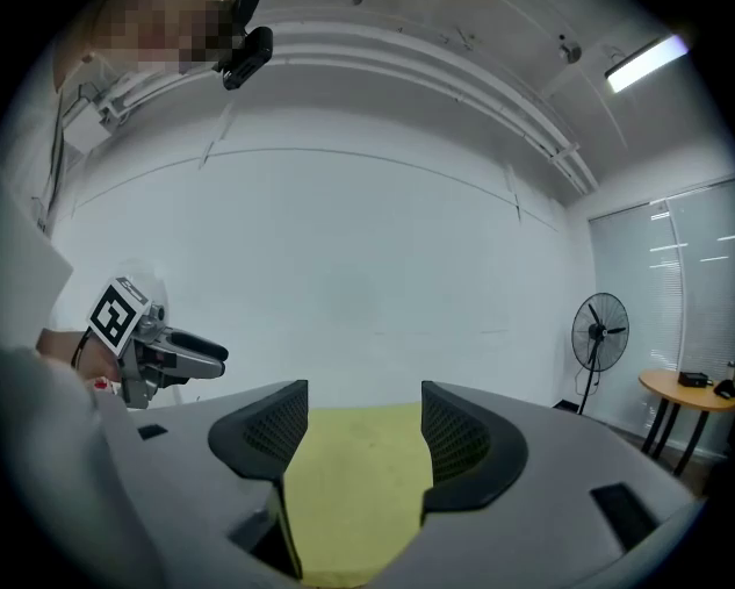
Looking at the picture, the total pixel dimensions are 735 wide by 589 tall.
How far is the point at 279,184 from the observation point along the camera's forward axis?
820 millimetres

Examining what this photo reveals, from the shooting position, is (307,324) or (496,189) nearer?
(307,324)

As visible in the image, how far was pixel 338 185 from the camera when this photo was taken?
88.3cm

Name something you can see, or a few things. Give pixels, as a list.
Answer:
- cloth [351,474]

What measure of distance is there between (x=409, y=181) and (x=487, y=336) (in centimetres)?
111.7

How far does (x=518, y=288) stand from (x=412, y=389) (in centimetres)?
109.3

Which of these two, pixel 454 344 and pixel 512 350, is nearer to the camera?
pixel 454 344

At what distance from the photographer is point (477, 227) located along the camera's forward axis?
1.054 meters

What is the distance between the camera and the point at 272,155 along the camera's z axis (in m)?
0.813

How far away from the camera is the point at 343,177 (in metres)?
0.891

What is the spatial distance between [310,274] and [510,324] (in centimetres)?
138.4

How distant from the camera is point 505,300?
1.070 meters

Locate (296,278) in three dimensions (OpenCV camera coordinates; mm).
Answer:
(-348, -80, 826)

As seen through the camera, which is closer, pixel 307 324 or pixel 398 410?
pixel 398 410

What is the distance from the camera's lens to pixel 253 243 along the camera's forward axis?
0.788 metres

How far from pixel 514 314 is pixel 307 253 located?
4.819 feet

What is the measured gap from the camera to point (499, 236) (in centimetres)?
109.4

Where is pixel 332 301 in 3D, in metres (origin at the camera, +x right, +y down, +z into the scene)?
(-0.172, 0.034, 0.854)
